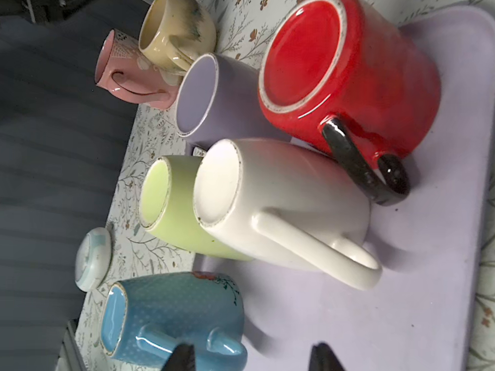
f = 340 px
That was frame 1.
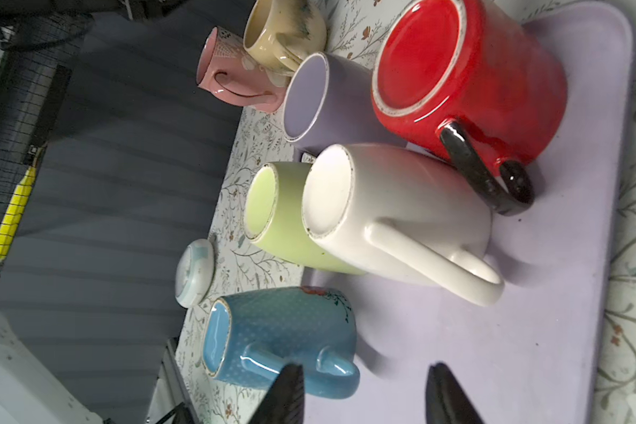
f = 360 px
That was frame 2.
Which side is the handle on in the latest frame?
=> right
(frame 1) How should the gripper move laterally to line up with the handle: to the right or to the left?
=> right
